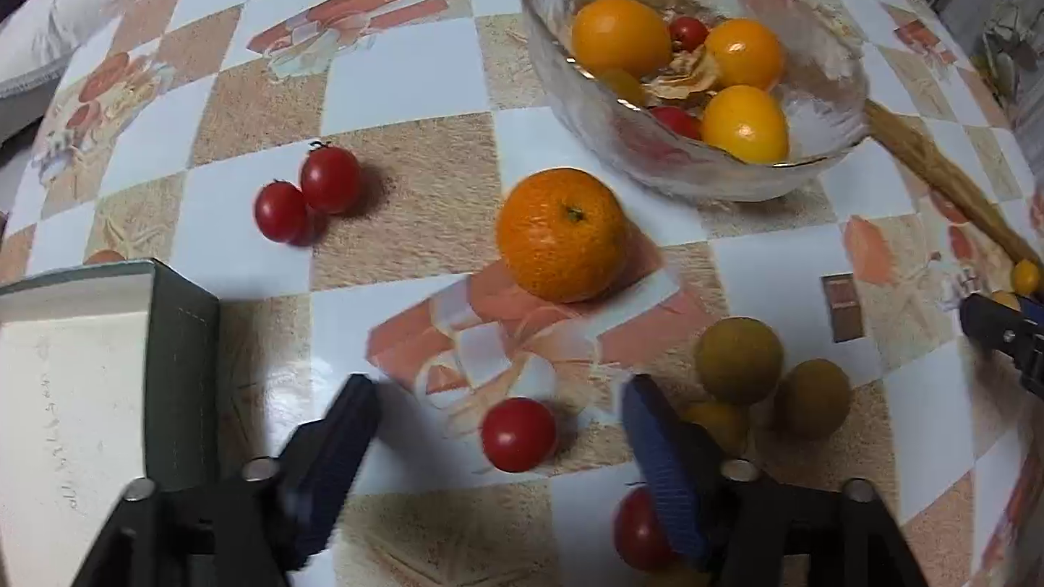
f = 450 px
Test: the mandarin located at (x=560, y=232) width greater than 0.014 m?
Yes

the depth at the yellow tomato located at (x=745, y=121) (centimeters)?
Approx. 11.9 cm

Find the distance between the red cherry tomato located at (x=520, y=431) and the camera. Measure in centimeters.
Approx. 10.4 cm

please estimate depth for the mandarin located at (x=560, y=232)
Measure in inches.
Approx. 4.3 in

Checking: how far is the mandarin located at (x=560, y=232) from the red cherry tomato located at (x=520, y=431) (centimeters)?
Approx. 5.0 cm

